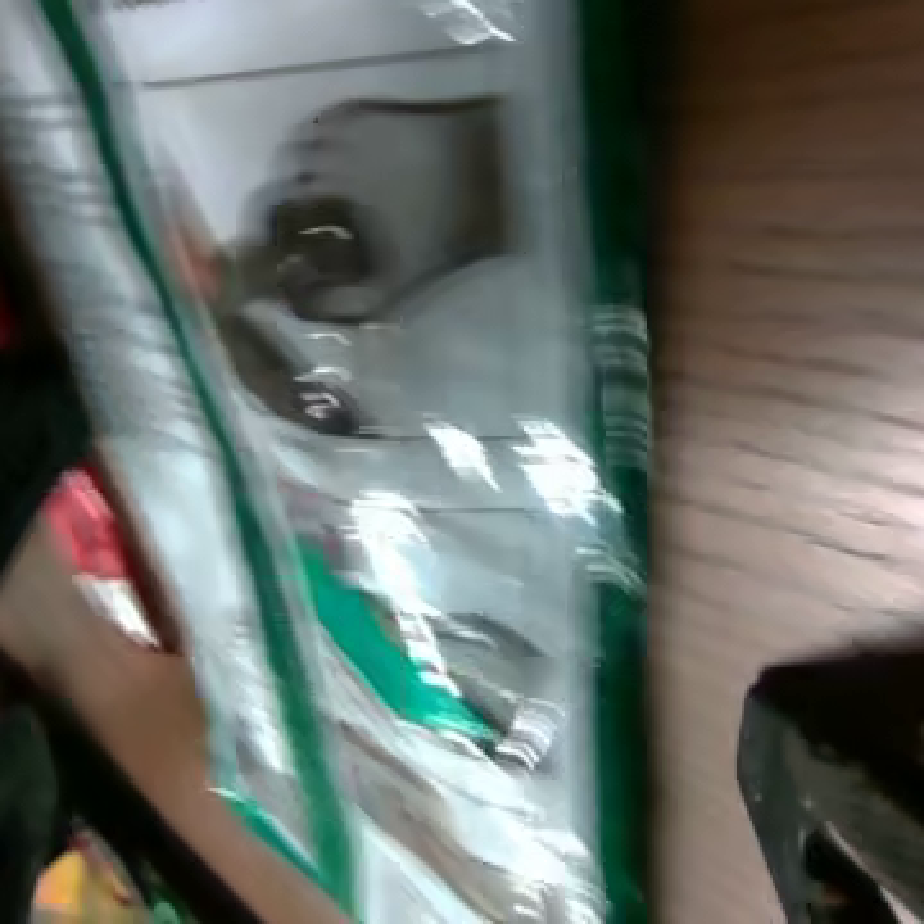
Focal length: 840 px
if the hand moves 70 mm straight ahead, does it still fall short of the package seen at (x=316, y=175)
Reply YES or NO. NO
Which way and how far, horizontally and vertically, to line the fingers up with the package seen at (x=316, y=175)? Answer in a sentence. 9 mm to the left and 61 mm up should do it.
